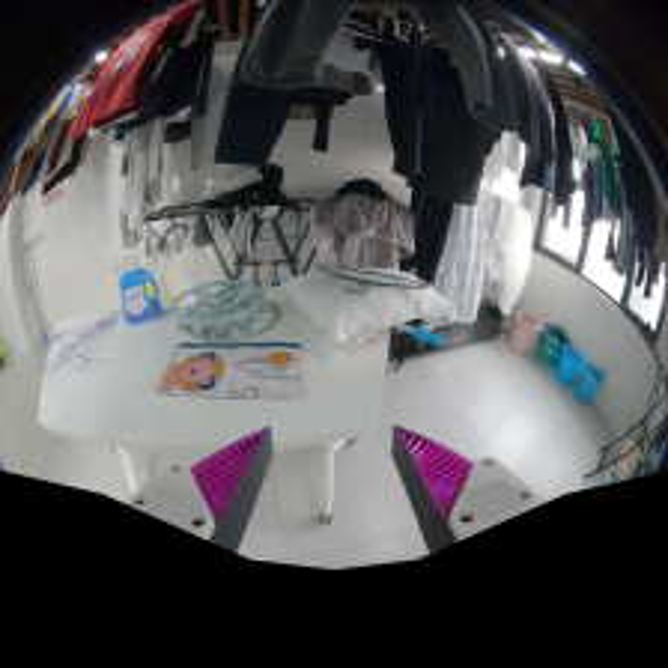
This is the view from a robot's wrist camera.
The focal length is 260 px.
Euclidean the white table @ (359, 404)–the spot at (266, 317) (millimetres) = 451
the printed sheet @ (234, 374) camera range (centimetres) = 57
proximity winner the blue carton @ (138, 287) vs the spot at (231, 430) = spot at (231, 430)
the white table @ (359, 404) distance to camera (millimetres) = 544
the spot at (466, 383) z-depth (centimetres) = 188
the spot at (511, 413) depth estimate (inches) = 63
